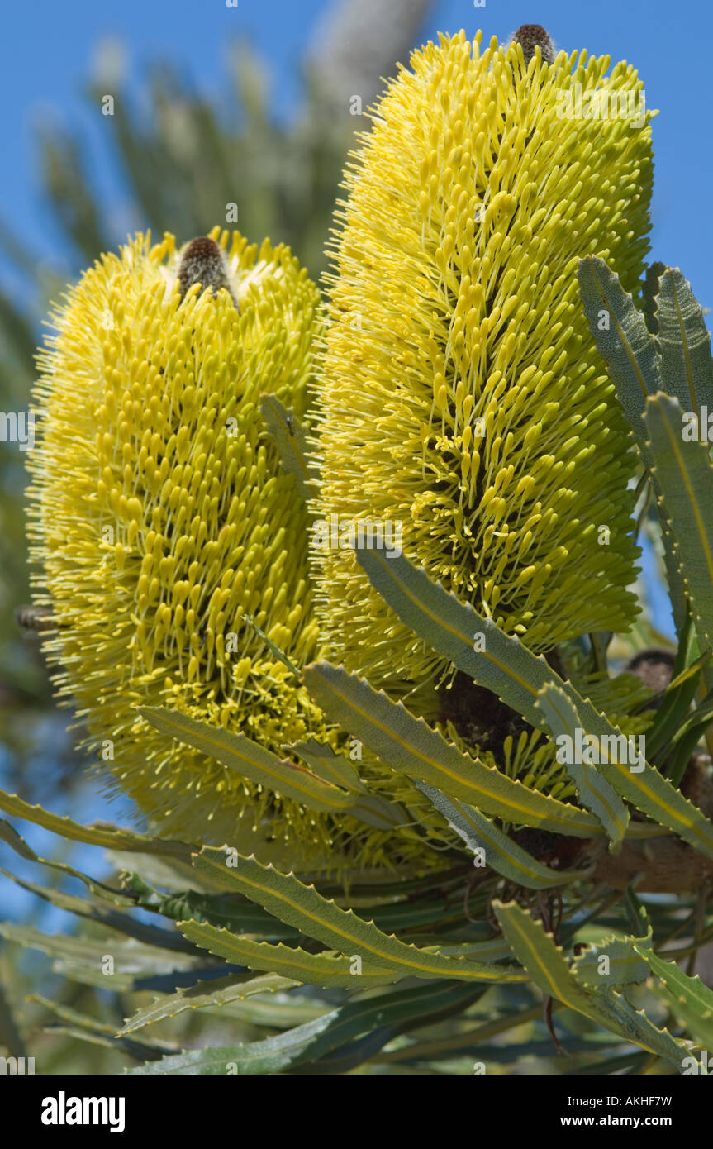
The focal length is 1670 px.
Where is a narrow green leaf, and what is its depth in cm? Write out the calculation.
Location: (321, 1034)
Endpoints: (132, 1072), (470, 993)
Span in the image = √((470 - 132)² + (1072 - 993)²) = 347 px
Physical span ≈ 8.0 cm
Distance from the camera = focal length · physical span / span in the image = 1670 · 8.0 / 347 = 38.5 cm
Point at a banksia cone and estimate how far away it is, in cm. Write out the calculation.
Location: (483, 350)
Endpoints: (442, 668), (501, 47)
Span in the image = √((501 - 442)² + (668 - 47)²) = 624 px
Physical span ≈ 13.0 cm
Distance from the camera = focal length · physical span / span in the image = 1670 · 13.0 / 624 = 34.8 cm
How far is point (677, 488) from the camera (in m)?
0.320
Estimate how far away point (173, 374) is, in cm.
37.2
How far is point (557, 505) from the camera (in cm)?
34.4
